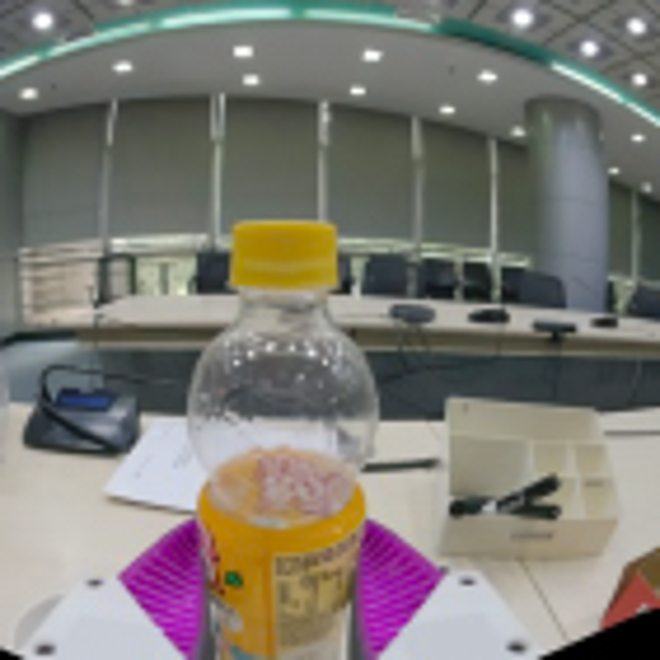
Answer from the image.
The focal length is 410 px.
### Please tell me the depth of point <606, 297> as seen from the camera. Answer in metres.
3.890 m

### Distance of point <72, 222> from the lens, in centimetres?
434.5 cm

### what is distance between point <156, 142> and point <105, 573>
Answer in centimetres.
527.9 cm

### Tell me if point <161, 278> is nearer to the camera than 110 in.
No

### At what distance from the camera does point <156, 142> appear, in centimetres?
445.1 cm

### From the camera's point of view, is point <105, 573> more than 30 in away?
No

